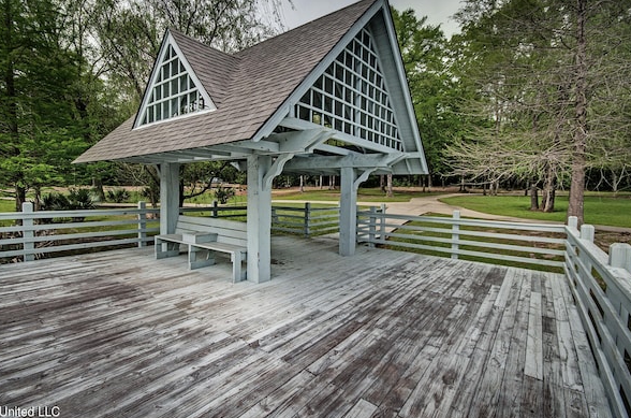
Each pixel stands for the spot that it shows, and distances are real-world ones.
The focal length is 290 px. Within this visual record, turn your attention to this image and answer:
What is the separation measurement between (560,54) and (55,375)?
11.6 meters

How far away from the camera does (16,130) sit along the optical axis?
6.63 m

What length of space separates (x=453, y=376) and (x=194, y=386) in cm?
218

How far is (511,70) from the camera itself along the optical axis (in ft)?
26.8

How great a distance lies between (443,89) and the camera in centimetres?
1930

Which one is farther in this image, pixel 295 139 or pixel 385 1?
pixel 385 1

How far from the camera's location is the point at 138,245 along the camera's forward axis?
24.0ft

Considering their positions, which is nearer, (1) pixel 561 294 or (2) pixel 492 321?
(2) pixel 492 321

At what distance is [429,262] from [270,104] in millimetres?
4892

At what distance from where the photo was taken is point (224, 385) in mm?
2334

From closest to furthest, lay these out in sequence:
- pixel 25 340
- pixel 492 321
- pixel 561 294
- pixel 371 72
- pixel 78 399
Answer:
pixel 78 399 → pixel 25 340 → pixel 492 321 → pixel 561 294 → pixel 371 72

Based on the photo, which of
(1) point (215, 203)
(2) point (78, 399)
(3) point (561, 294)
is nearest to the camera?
(2) point (78, 399)

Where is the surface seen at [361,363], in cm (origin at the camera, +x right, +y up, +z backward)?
(42, -143, -270)

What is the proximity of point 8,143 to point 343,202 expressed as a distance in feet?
25.1

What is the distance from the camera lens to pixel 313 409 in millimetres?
2108

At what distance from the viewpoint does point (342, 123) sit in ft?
17.8

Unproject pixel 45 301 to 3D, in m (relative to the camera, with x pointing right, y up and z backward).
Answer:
(-3.66, -1.24, -3.86)

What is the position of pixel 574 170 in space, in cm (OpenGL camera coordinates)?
(658, 99, -742)

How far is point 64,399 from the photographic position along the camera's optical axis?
7.03 feet

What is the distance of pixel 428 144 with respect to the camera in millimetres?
22747

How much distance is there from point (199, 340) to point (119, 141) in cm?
532

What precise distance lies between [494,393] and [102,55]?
465 inches
